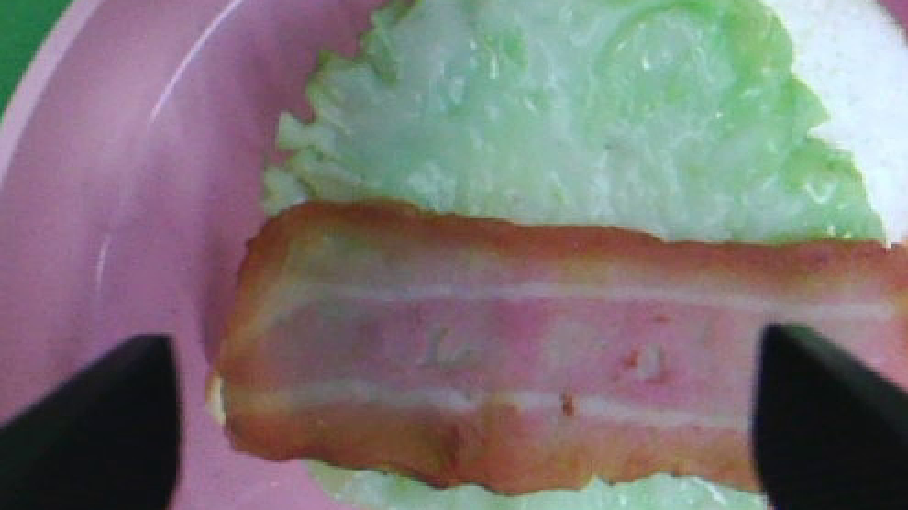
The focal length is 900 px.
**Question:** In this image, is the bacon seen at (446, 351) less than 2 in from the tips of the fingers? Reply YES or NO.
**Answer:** YES

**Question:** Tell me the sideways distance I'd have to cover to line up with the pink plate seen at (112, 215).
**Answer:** Maybe 2.4 in to the left.

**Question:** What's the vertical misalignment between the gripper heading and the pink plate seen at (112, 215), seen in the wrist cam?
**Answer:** I'd say 0.3 in up.

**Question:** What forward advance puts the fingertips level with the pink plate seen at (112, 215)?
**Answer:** The pink plate seen at (112, 215) is 1.6 in ahead.

